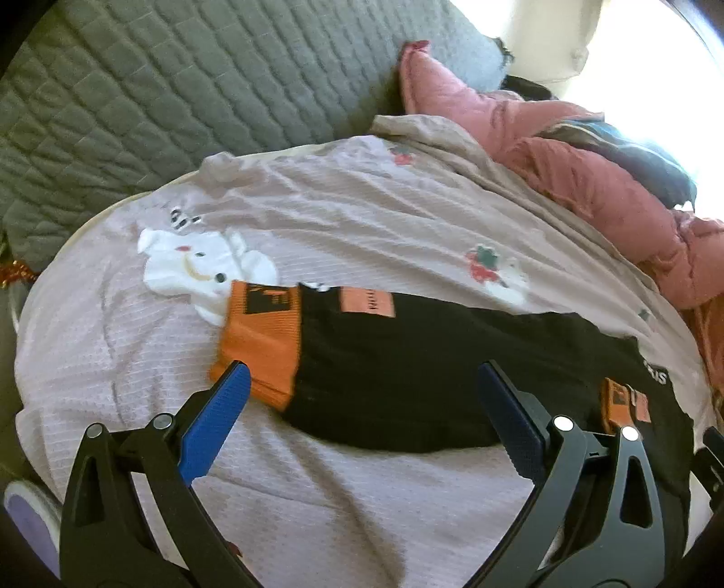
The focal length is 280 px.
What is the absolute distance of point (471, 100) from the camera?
541 mm

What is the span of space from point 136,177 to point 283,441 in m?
0.345

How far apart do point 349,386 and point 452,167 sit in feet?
1.496

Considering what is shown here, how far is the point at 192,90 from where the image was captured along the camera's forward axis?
0.779 feet

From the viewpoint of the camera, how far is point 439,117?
1.588 feet

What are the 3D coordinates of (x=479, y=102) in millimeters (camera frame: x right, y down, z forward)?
(303, -478, 554)

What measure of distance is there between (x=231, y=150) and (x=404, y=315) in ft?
1.132

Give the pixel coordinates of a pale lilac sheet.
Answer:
(344,212)

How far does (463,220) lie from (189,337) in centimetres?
32.8

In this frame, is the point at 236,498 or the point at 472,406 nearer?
the point at 236,498

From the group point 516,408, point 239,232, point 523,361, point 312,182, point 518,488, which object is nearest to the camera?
point 516,408

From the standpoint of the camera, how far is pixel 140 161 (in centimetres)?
23.5

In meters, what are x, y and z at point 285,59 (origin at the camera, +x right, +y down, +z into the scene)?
(-0.120, -0.363, 0.318)

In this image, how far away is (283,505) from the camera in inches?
3.92

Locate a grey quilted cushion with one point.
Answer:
(149, 86)

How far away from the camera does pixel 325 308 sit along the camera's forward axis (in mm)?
195

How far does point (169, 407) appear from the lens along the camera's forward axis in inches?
4.61

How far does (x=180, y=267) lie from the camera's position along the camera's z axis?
0.579ft

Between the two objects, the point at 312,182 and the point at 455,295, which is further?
the point at 312,182
